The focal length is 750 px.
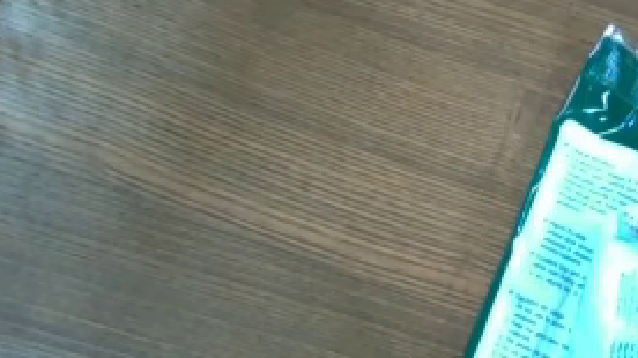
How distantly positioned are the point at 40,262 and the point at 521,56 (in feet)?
0.730

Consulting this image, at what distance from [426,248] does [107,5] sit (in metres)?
0.171

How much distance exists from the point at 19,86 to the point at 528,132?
21.9 centimetres

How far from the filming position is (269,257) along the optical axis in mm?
321

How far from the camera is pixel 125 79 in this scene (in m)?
0.317

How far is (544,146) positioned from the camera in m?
0.329

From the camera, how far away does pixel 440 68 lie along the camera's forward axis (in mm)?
326

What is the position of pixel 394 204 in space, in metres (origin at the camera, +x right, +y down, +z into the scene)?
(0.032, 0.010, 0.325)

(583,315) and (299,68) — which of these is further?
(299,68)

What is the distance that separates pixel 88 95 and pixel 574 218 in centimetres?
21.0

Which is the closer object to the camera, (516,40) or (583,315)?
(583,315)

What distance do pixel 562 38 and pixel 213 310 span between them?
7.60 inches

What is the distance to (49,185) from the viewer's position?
314mm

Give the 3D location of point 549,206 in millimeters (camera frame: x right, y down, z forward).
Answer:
(97, 11, 318)

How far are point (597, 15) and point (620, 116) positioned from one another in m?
0.049

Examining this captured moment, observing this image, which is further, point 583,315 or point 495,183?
point 495,183

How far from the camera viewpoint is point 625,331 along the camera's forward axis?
11.37 inches

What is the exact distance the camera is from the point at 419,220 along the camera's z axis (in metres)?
0.326

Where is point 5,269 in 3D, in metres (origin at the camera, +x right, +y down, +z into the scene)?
(-0.127, 0.036, 0.313)

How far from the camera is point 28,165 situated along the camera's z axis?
31.4cm

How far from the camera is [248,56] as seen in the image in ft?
1.051
